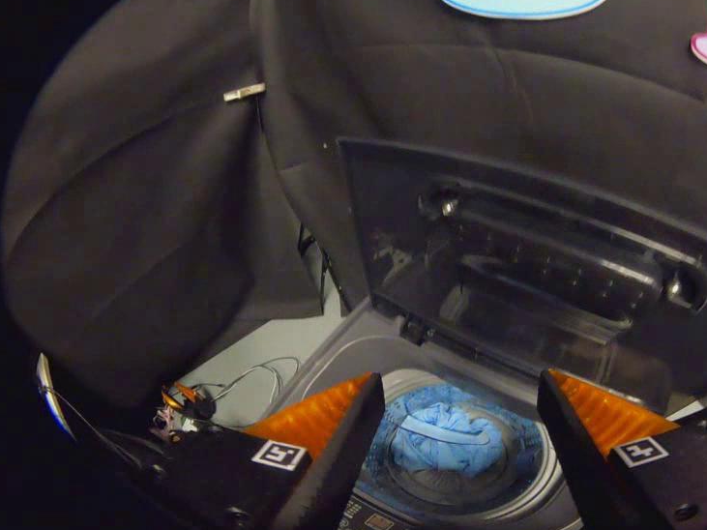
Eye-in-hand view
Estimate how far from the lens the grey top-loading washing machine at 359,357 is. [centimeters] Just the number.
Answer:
34.0
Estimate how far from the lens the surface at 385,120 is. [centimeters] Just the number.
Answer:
57.0
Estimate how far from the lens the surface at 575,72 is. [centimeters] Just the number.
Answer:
26.7
